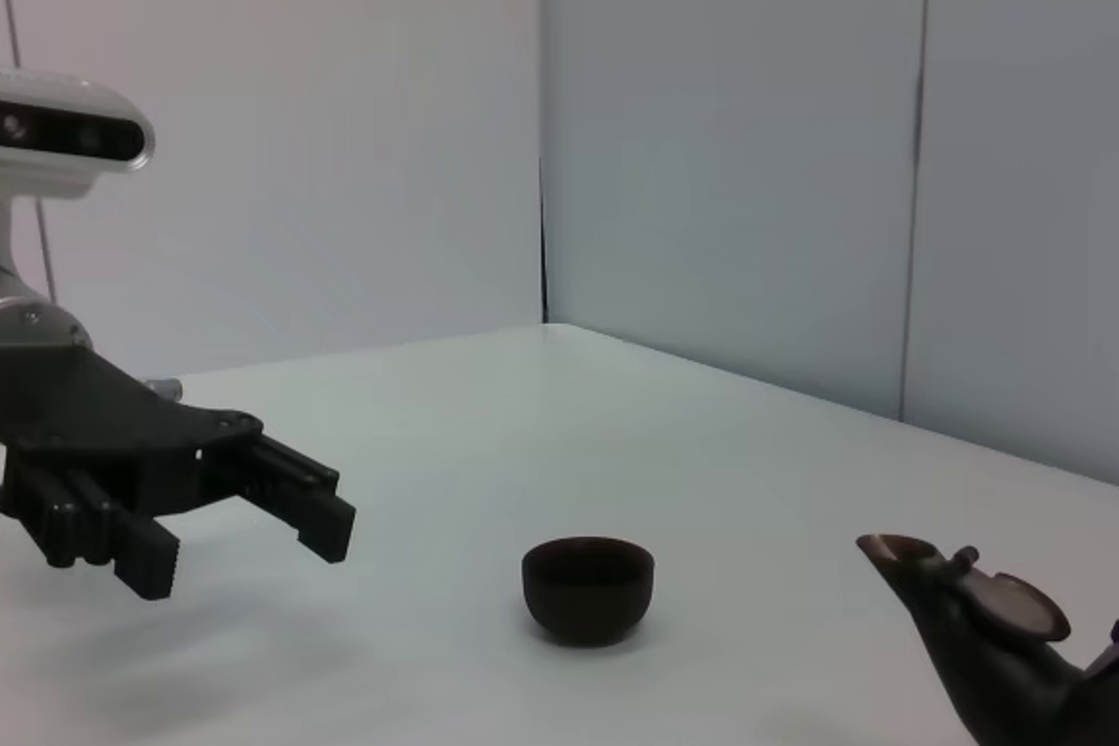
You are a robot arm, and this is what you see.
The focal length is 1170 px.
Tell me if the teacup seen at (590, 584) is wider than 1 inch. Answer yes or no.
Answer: Yes
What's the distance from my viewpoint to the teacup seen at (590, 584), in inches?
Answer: Estimated at 18.3 inches.
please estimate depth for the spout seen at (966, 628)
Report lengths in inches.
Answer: I'd say 11.5 inches.
